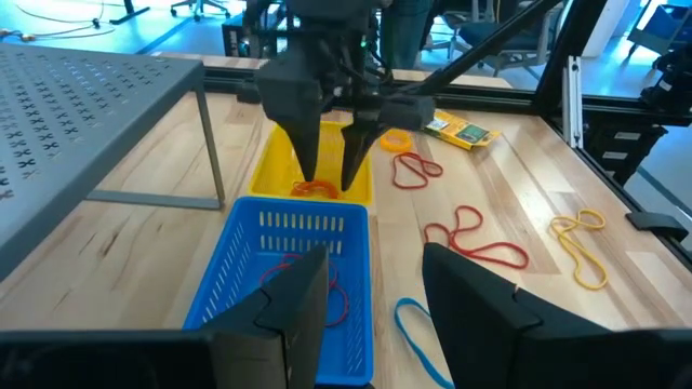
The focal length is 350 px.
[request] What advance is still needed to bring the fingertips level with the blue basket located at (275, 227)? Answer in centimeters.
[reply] about 19.1 centimeters
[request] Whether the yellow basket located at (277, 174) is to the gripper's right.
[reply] no
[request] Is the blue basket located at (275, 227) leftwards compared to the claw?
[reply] yes
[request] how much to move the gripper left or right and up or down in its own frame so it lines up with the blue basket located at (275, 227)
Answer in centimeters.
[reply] 7.7 centimeters to the left, 7.7 centimeters down
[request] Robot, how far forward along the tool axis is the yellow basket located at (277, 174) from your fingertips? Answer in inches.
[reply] about 11.2 inches
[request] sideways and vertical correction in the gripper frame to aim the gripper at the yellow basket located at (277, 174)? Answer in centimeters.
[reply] 9.1 centimeters to the left, 5.5 centimeters down
